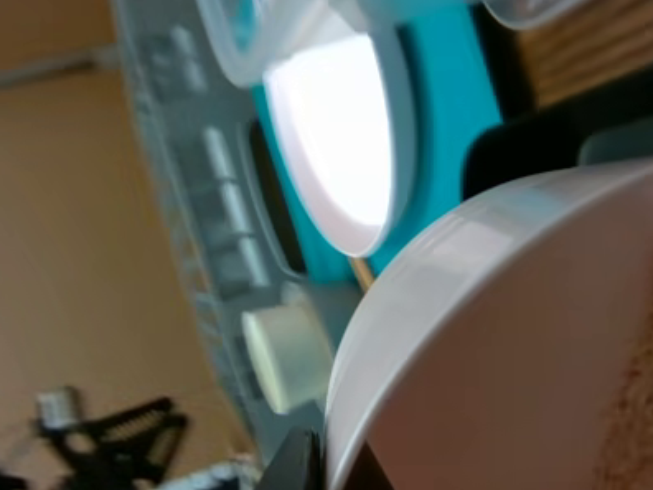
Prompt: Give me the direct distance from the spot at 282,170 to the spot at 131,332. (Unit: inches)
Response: About 27.2in, straight-line.

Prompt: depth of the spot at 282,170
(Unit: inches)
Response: About 18.8in.

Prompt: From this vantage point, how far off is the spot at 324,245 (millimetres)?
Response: Looks like 471mm.

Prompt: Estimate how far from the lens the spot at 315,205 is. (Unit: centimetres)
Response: Somewhere near 39.2cm.

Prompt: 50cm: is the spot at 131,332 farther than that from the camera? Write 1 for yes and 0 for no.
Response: 1

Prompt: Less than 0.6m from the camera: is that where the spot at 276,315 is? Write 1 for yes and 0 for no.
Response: 1

